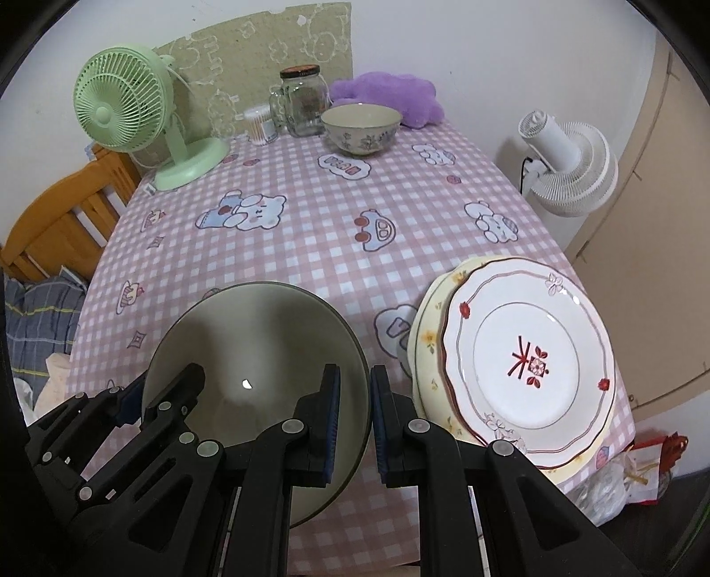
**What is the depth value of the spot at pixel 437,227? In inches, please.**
12.0 in.

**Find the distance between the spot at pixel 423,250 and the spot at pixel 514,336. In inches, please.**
5.3 in.

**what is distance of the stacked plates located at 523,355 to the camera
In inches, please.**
7.7 in.

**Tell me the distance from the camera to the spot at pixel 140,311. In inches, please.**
10.2 in.

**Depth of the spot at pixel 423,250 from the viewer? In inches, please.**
11.3 in.

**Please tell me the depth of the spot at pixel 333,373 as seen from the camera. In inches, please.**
4.4 in.

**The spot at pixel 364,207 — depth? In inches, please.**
12.8 in.

